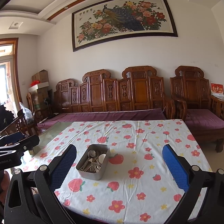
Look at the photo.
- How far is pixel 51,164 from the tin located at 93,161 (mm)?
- 462 mm or so.
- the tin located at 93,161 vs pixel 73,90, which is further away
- It's pixel 73,90.
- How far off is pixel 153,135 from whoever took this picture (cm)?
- Looks like 67.5 cm.
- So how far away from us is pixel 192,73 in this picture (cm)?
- Maybe 117.6 cm.
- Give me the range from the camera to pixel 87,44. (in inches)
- The depth is 60.9 in.
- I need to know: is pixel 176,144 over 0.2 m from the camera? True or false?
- true
